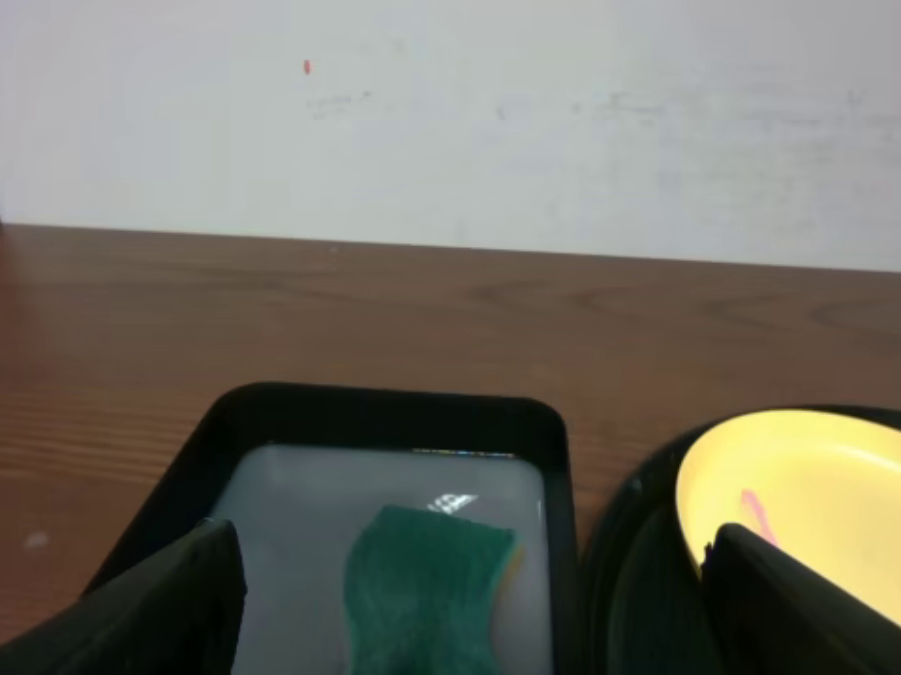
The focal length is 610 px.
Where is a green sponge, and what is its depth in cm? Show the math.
Position in the image: (430, 559)
Endpoints: (345, 586), (490, 606)
Span in the image = √((490 − 345)² + (606 − 586)²) = 146 px
Real span ≈ 5.9 cm
Depth = focal length × real span / span in the image = 610 × 5.9 / 146 = 24.7 cm
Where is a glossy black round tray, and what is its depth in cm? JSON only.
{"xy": [648, 630], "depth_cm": 25.9}
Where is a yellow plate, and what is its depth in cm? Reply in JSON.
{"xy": [898, 522], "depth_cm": 30.9}
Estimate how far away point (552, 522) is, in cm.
30.3
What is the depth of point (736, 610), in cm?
8.5
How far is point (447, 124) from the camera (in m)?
0.54
